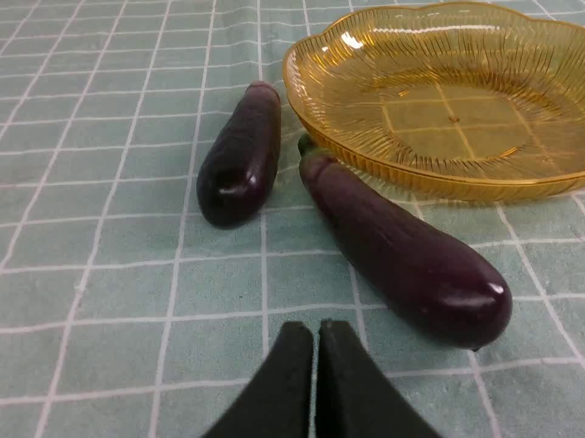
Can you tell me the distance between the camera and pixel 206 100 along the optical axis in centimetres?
43.9

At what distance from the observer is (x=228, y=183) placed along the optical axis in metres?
0.30

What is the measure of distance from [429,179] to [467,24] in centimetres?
21.5

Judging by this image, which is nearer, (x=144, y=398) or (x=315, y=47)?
(x=144, y=398)

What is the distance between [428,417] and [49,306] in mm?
192

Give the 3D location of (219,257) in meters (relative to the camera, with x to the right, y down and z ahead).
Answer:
(-0.040, 0.021, 0.304)

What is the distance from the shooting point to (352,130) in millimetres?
395

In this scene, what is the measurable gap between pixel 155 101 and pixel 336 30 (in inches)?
6.05

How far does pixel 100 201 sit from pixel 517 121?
293mm

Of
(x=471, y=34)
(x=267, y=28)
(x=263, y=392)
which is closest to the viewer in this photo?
(x=263, y=392)

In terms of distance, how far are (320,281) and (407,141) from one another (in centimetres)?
14.4

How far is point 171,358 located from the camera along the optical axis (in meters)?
0.26

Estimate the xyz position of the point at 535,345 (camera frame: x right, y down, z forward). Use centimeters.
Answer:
(11.3, 5.9, 25.3)

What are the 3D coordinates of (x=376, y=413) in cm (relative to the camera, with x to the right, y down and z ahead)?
(1.2, 2.8, 7.9)

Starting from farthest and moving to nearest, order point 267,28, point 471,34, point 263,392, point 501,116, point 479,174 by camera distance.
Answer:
1. point 267,28
2. point 471,34
3. point 501,116
4. point 479,174
5. point 263,392

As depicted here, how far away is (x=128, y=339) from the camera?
0.869 feet

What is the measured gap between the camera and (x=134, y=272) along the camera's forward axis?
0.978ft

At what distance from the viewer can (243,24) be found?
54.7cm

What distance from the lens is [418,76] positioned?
17.76 inches

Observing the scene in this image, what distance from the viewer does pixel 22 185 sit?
1.185 ft

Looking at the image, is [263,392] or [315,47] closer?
[263,392]

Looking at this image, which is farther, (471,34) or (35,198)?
(471,34)

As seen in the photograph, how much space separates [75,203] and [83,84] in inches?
6.28
